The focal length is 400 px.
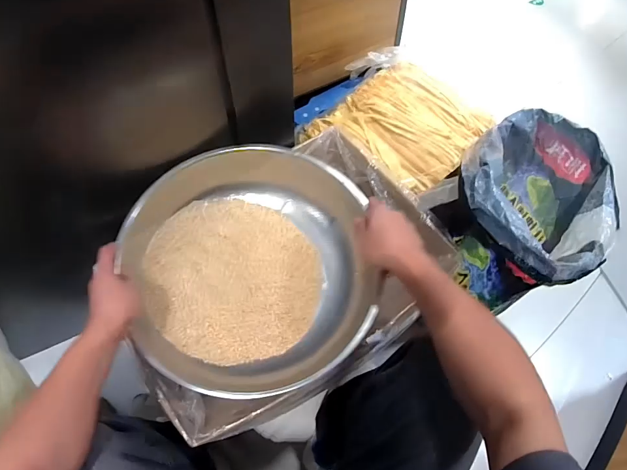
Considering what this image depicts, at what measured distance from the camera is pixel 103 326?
397mm

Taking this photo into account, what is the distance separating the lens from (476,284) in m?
0.628

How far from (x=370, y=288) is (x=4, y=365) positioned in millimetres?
499

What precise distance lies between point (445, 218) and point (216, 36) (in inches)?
18.50

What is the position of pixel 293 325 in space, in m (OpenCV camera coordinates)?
(-0.026, 0.132, 0.578)

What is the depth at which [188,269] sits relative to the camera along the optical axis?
59.0cm

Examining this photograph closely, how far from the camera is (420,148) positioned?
3.050 ft

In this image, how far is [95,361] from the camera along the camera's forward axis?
368mm

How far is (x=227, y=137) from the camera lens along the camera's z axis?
0.605 metres

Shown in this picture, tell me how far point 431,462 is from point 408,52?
1.098 meters

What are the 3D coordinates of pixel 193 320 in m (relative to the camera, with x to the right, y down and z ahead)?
(-0.171, 0.129, 0.561)

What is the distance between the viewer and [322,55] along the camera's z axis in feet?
3.410

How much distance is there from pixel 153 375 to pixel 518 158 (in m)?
0.687

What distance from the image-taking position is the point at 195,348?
547 millimetres

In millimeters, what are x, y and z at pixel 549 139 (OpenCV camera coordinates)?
(402, -141, 570)

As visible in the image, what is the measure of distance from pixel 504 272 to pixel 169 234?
1.706 feet

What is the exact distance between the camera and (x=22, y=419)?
270 mm

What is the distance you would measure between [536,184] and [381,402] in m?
0.468
